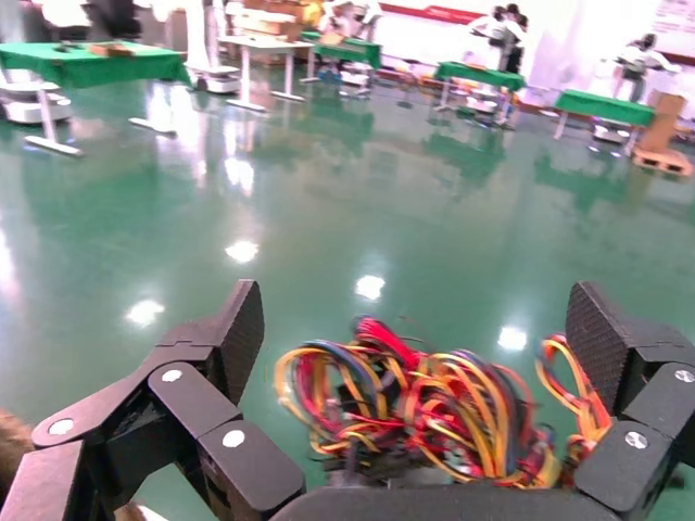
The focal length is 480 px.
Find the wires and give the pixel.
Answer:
(419, 408)

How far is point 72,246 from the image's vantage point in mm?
2400

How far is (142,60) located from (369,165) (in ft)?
6.037

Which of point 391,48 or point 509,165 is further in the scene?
point 391,48

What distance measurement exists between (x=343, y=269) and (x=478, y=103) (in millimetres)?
5160

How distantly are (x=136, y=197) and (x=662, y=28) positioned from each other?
22.632ft

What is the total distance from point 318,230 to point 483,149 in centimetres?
276.2

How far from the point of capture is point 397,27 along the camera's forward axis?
7284mm

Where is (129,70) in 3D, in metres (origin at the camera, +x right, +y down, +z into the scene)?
(-1.501, -1.322, 3.404)

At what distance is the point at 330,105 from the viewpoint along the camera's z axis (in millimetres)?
5722

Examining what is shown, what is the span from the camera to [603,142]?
19.883ft

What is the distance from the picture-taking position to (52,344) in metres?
1.806

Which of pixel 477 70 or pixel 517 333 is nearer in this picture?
pixel 517 333

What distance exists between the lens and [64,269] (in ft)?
7.300

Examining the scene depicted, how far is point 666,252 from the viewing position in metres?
3.317

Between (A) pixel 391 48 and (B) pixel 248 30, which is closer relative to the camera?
(B) pixel 248 30

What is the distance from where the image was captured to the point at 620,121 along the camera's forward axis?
5.846 meters

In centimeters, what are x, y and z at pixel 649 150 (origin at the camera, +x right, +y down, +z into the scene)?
(393.0, -143.3, 584.5)
